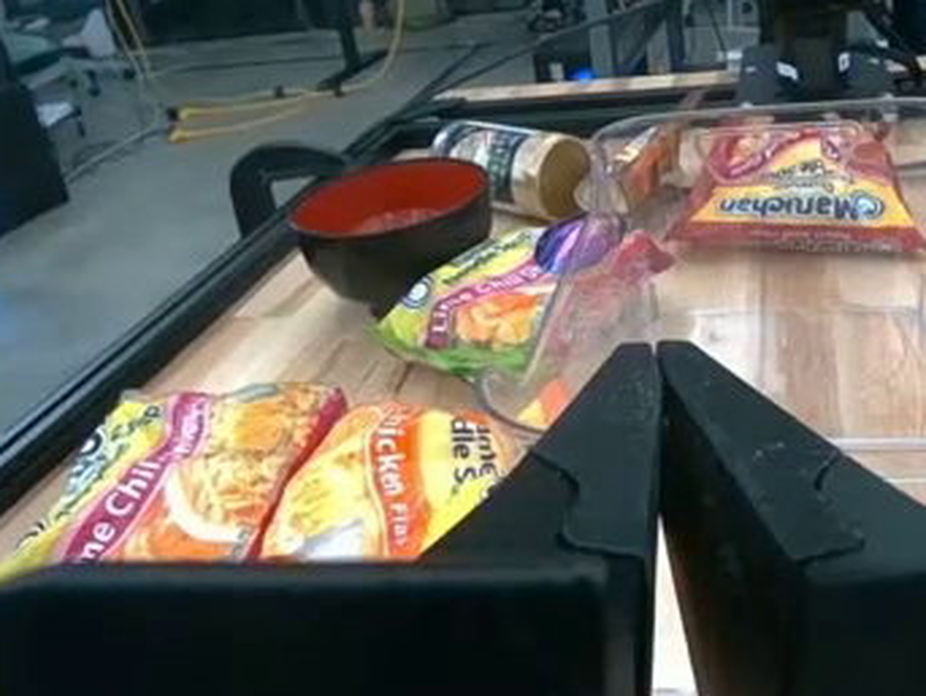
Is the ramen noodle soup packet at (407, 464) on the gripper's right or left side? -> Left
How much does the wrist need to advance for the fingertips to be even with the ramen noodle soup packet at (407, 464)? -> ~0.173 m
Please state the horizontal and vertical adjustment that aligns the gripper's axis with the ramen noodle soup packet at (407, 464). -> Left: 0.075 m, down: 0.134 m
